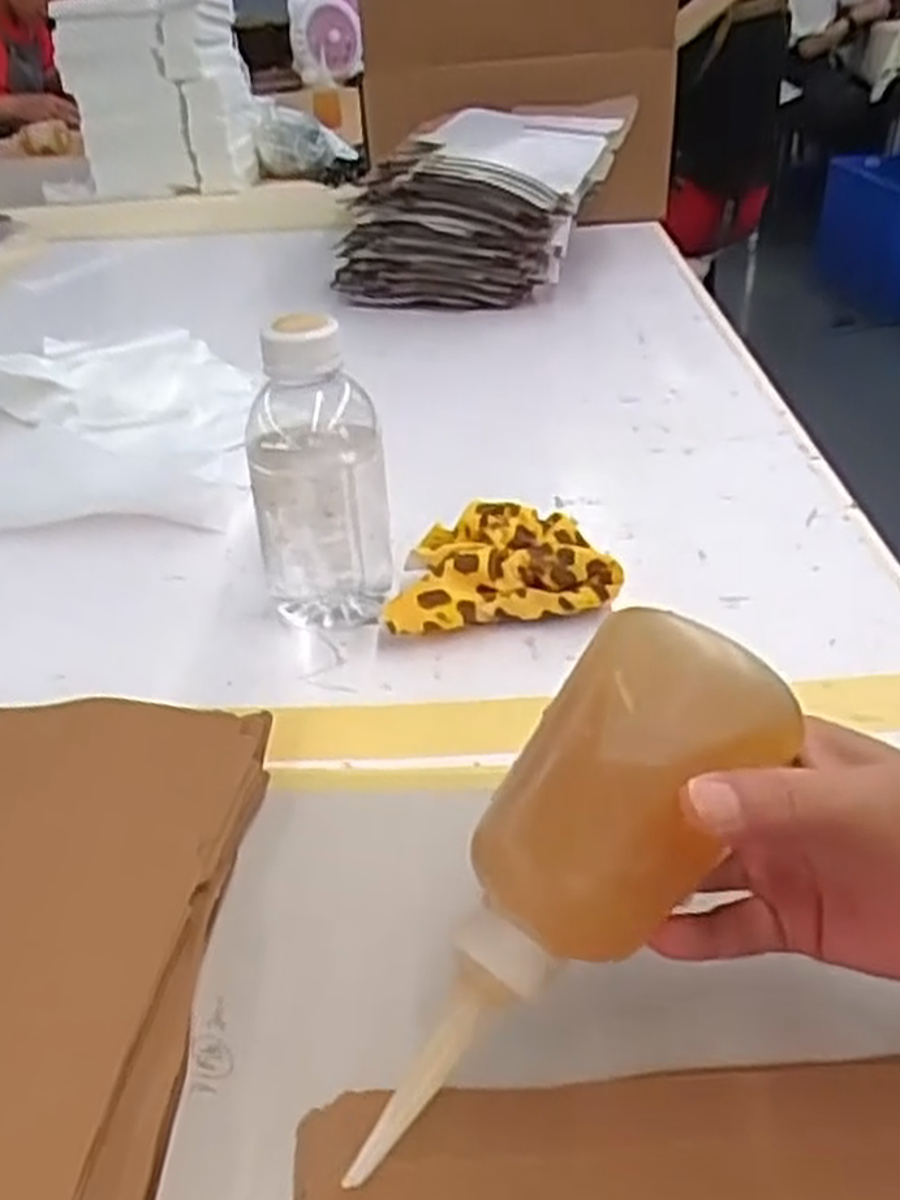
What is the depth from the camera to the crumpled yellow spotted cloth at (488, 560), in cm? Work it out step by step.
Edge pixels: (386, 605), (624, 573)
Actual span across the line of sight ≈ 12.8 cm
Span in pixels = √((624 - 386)² + (605 - 573)²) = 240 px
Focal length ≈ 1030 px
Distance from the camera = focal length · actual span / span in pixels = 1030 · 12.8 / 240 = 54.9 cm
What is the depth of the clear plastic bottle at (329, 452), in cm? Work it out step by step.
Edge pixels: (295, 312), (335, 629)
Actual span across the line of sight ≈ 16.4 cm
Span in pixels = √((335 - 295)² + (629 - 312)²) = 320 px
Distance from the camera = focal length · actual span / span in pixels = 1030 · 16.4 / 320 = 52.8 cm
